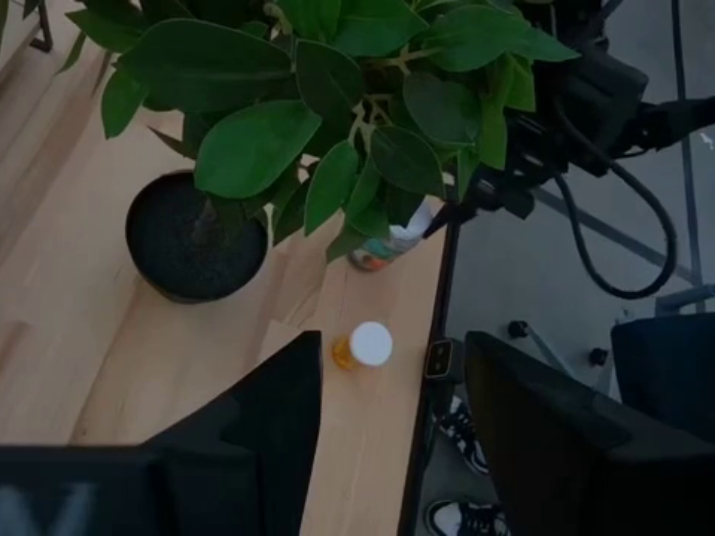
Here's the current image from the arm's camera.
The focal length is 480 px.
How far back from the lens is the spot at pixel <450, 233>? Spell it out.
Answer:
sixty-seven centimetres
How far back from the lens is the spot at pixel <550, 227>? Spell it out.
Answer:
one hundred ninety-two centimetres
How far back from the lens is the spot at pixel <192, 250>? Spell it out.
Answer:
forty-three centimetres
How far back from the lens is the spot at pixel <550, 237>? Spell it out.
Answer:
one hundred ninety centimetres
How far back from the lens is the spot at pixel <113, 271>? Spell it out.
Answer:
forty-seven centimetres
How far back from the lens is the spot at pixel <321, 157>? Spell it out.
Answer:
seventeen centimetres
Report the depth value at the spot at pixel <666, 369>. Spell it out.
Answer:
one hundred twenty-one centimetres
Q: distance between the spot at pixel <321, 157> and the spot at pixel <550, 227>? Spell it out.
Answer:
one hundred ninety-two centimetres
